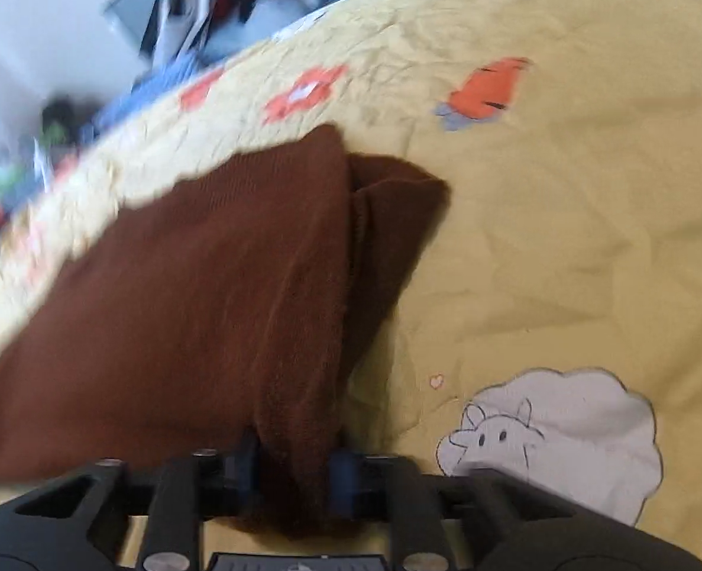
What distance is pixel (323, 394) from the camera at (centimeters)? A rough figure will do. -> 13 centimeters.
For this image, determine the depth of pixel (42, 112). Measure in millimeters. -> Roughly 2346 millimeters.
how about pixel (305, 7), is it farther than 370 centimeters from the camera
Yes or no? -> no
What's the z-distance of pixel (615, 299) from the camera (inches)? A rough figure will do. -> It's 6 inches away.
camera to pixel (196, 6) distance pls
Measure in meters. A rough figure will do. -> 1.56 meters from the camera.
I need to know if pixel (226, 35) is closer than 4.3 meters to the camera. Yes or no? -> yes
